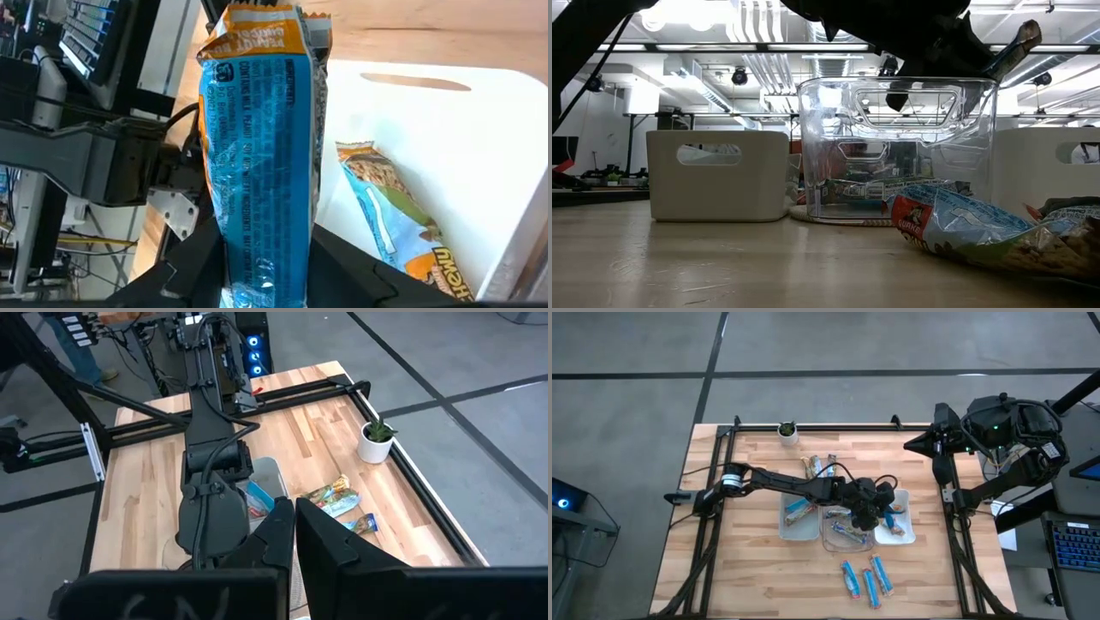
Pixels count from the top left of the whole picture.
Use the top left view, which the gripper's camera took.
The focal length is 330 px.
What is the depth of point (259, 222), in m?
0.083
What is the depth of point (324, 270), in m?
0.079
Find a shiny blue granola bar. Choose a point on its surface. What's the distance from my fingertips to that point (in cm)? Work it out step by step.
Where the fingertips would meet: at (260, 231), depth ≈ 11.0 cm
Shiny blue granola bar: at (264, 162), depth ≈ 7.9 cm
Ahead = object depth - fingertip depth = 7.9 - 11.0 = -3.1 cm
Right of the fingertips ≈ -0.2 cm
Down from the fingertips ≈ -2.2 cm
Straight-line distance = √(ahead² + right² + down²) = √((-3.1)² + (-0.2)² + (-2.2)²) = 3.8 cm
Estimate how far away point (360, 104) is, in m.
0.247
